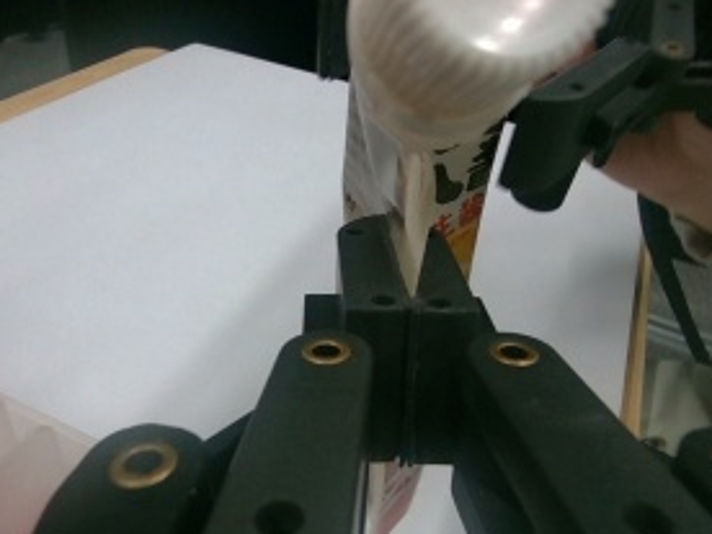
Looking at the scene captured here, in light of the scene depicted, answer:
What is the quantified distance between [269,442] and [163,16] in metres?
1.49

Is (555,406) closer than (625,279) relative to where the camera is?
Yes

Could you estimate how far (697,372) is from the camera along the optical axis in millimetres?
401

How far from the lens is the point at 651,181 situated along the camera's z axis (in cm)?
24.5

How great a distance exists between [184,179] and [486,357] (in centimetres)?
39.0

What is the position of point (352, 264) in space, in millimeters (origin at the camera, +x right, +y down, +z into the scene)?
(-1, 0, 101)

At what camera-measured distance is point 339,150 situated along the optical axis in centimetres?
48.7

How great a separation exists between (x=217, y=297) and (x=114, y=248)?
3.24 inches

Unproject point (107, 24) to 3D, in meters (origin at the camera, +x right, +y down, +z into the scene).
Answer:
(-0.620, -0.604, 1.394)

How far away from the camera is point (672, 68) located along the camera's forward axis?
13.1 cm

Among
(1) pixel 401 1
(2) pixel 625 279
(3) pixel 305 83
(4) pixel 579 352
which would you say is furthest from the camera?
(3) pixel 305 83

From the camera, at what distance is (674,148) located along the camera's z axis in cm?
22.6

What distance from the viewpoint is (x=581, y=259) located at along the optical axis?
1.306 feet

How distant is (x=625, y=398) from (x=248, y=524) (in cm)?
30.1

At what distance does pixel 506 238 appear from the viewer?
1.338 feet

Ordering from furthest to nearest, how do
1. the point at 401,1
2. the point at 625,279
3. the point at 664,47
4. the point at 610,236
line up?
the point at 610,236 → the point at 625,279 → the point at 664,47 → the point at 401,1

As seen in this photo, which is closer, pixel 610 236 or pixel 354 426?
pixel 354 426

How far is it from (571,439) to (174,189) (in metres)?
0.40

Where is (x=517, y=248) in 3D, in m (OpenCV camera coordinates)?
(0.114, -0.013, 0.400)

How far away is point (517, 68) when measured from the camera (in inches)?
3.47

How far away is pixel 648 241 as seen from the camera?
413mm

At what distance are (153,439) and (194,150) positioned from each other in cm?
43.1

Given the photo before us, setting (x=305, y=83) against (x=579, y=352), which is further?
(x=305, y=83)
